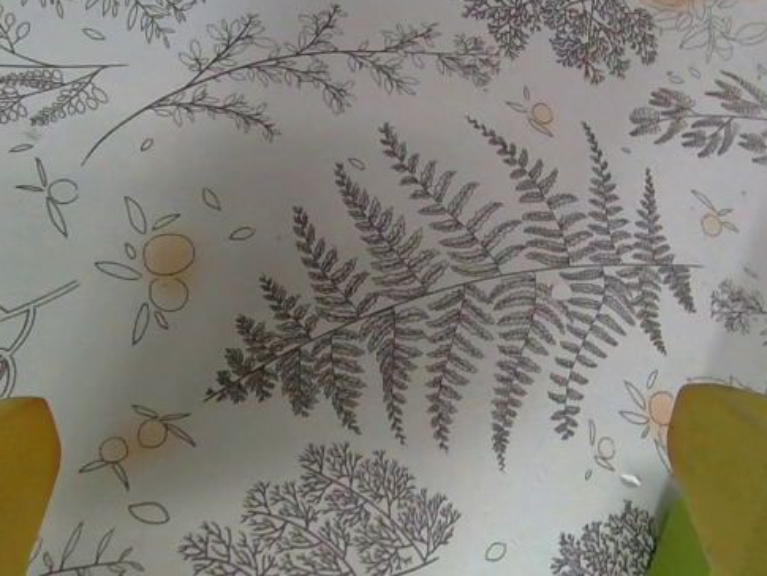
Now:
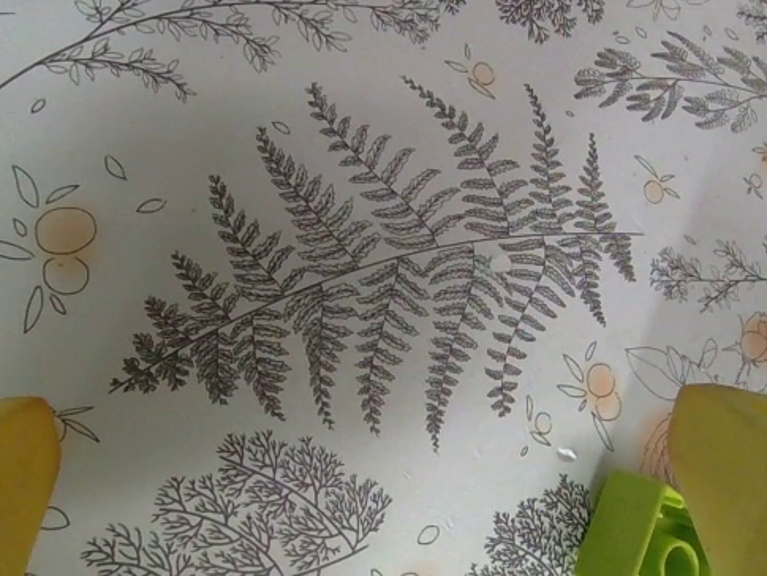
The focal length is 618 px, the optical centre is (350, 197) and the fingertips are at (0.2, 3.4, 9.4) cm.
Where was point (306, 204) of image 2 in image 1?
[379, 234]
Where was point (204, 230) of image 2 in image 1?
[288, 256]
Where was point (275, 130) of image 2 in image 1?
[352, 166]
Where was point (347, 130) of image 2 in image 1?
[416, 166]
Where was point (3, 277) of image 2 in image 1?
[116, 295]
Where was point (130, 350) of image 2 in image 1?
[223, 363]
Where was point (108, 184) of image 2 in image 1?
[205, 213]
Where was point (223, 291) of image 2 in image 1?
[305, 312]
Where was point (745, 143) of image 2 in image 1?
out of view
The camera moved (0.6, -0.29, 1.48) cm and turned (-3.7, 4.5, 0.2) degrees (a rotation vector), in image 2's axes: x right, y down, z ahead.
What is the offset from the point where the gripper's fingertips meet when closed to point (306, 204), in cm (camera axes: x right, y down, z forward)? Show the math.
Match in image 1: (379, 234)
Lens distortion: small
Corrected for the turn = (379, 234) rotated by (3.7, -4.5, -0.2) degrees = (330, 194)
Disparity in x = 330 - 306 = 24 px
Pixels from centre = 330 - 350 = -20 px
Depth = (focal length * move right - pixels from centre * move ahead) / disparity = (618 * 0.6 - (-20) * 1.48) / 24 = (370.8 - (-29.6)) / 24 = 400.4 / 24 = 16.7 cm
Right of the camera = (x - centre x) * depth / focal length = (306 - 350) * 16.7 / 618 = -1.2 cm
Down from the camera = (y - centre y) * depth / focal length = (204 - 197) * 16.7 / 618 = 0.2 cm
From the fingertips = (right, down, depth) - fingertips = (-1.2, 0.2, 16.7) - (0.2, 3.4, 9.4) = (-1.4, -3.2, 7.3) cm
Between the fingers? no
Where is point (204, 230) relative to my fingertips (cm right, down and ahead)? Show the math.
Match in image 1: (288, 256)
Lens distortion: small
Corrected for the turn = (288, 256) rotated by (3.7, -4.5, -0.2) degrees = (239, 217)
Disparity in x = 239 - 204 = 35 px
Pixels from centre = 239 - 350 = -111 px
Depth = (focal length * move right - pixels from centre * move ahead) / disparity = (618 * 0.6 - (-111) * 1.48) / 35 = (370.8 - (-164.28)) / 35 = 535.08 / 35 = 15.3 cm
Right of the camera = (x - centre x) * depth / focal length = (204 - 350) * 15.3 / 618 = -3.6 cm
Down from the camera = (y - centre y) * depth / focal length = (230 - 197) * 15.3 / 618 = 0.8 cm
From the fingertips = (right, down, depth) - fingertips = (-3.6, 0.8, 15.3) - (0.2, 3.4, 9.4) = (-3.8, -2.6, 5.9) cm
Between the fingers? no
